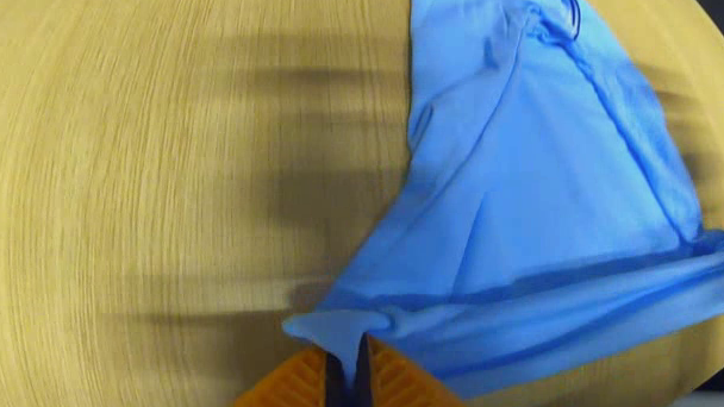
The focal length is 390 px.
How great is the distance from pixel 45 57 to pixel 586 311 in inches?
18.36

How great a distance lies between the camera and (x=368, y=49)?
0.248 metres

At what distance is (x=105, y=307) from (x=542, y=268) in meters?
0.260

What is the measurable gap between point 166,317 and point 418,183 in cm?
16.5

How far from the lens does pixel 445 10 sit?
26.6cm

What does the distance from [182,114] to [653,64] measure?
1.568 feet

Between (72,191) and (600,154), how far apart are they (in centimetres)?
37.2

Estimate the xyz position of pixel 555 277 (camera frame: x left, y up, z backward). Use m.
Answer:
(-0.121, -0.053, -0.212)

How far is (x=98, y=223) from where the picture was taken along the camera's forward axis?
185 mm

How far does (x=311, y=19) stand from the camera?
0.826ft

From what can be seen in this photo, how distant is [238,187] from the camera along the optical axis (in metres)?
0.205

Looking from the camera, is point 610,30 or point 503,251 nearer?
point 503,251

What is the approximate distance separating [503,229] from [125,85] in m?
0.272

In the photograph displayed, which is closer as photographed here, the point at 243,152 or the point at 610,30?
the point at 243,152

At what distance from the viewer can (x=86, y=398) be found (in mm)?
153

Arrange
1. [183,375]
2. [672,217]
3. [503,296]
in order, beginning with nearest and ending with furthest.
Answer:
[183,375]
[503,296]
[672,217]

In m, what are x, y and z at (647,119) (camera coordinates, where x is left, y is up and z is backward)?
(-0.258, 0.085, -0.265)

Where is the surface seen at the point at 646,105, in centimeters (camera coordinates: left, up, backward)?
(-26.6, 10.3, -27.2)

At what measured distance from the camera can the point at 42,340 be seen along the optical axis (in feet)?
0.516

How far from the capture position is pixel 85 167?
193 mm

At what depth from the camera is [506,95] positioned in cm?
24.1

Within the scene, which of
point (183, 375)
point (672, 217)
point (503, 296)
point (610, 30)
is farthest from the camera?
point (610, 30)
